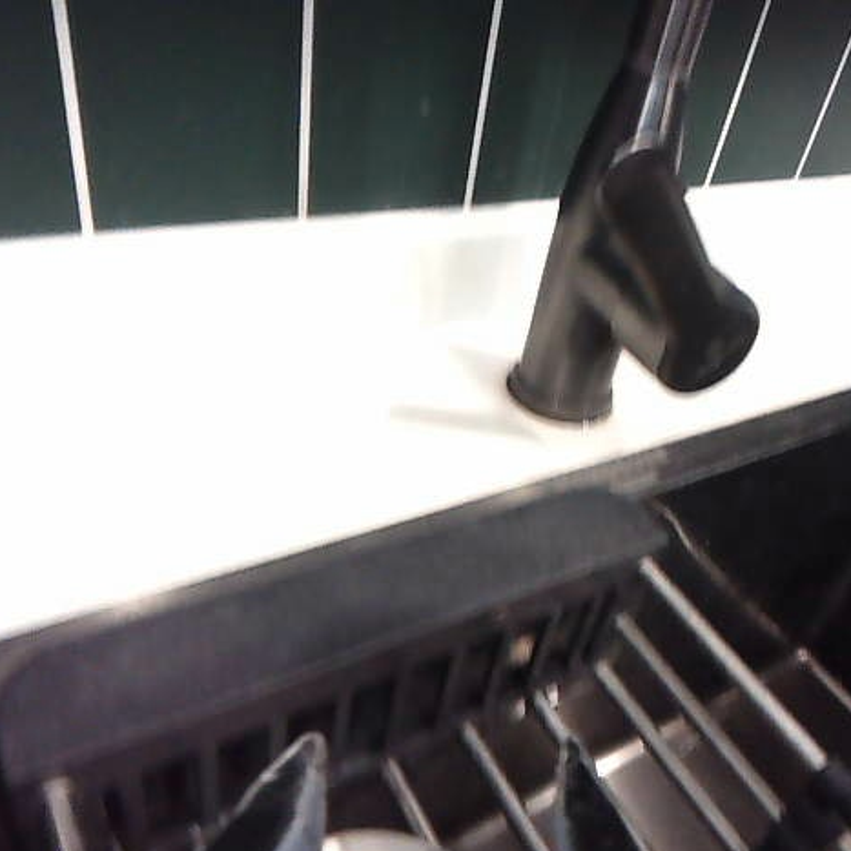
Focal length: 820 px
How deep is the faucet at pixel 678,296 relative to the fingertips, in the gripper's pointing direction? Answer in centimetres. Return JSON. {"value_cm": 18.1}
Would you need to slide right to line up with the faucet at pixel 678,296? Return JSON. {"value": true}
